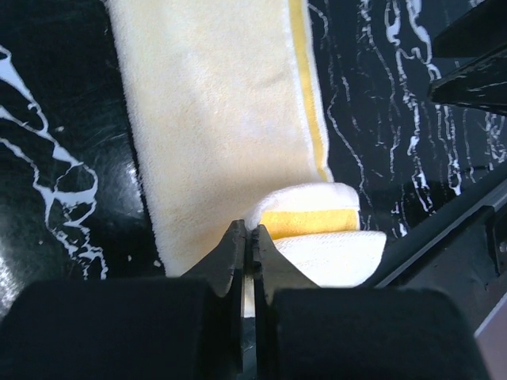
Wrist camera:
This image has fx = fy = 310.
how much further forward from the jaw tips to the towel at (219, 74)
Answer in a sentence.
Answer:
Ignoring sideways offset, the towel at (219, 74) is ahead of the fingertips along the tool axis by 3 in.
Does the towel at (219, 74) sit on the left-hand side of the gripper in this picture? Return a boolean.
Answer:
true
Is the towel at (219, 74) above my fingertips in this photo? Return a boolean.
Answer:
True.
